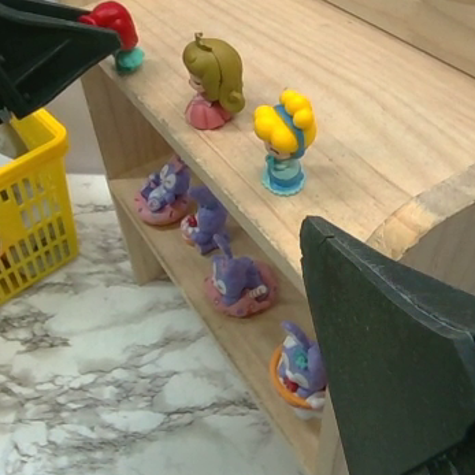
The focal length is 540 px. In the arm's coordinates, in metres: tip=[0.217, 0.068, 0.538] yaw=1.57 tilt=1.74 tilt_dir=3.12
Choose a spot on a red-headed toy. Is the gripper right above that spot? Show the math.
Red-headed toy: pixel (111, 15)
Going straight down, the gripper lands at: (186, 404)
Offset right in the image: about -0.037 m
Offset up in the image: about 0.240 m
Image right, in the arm's axes = (cos(yaw), sin(yaw)) = (cos(1.57), sin(1.57)) = (0.001, 1.000)
Image up, in the arm's axes = (-sin(yaw), cos(yaw)) = (-1.000, 0.001)
Move = offset right * image right + offset up * image up = -0.037 * (0.001, 1.000) + 0.240 * (-1.000, 0.001) = (-0.240, -0.037) m
Goal = tip + move = (0.217, 0.068) + (-0.240, -0.037) = (-0.023, 0.031) m
Length of the move = sqrt((-0.240)^2 + (-0.037)^2) = 0.243 m
Lined up (within 0.02 m)? 0.243 >= 0.02, so no
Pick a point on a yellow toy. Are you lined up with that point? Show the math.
Yellow toy: pixel (284, 125)
Going straight down, the gripper lands at: (186, 404)
Offset right in the image: about 0.057 m
Offset up in the image: about 0.113 m
Image right, in the arm's axes = (cos(yaw), sin(yaw)) = (cos(1.57), sin(1.57)) = (0.001, 1.000)
Image up, in the arm's axes = (-sin(yaw), cos(yaw)) = (-1.000, 0.001)
Move = offset right * image right + offset up * image up = 0.057 * (0.001, 1.000) + 0.113 * (-1.000, 0.001) = (-0.113, 0.057) m
Goal = tip + move = (0.217, 0.068) + (-0.113, 0.057) = (0.104, 0.125) m
Length of the move = sqrt((-0.113)^2 + 0.057^2) = 0.127 m
Lined up (within 0.02 m)? 0.127 >= 0.02, so no
